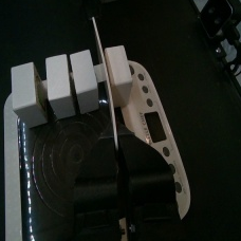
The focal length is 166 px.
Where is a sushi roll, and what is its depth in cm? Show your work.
Pixel: (58, 85)
Edge pixels: (47, 88), (69, 85)
Apparent span = √((69 - 47)² + (88 - 85)²) = 22 px
Real span ≈ 2.3 cm
Depth = focal length × real span / apparent span = 166 × 2.3 / 22 = 17.4 cm
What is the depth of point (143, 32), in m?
0.281
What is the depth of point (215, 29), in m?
0.275
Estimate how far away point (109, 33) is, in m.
0.279
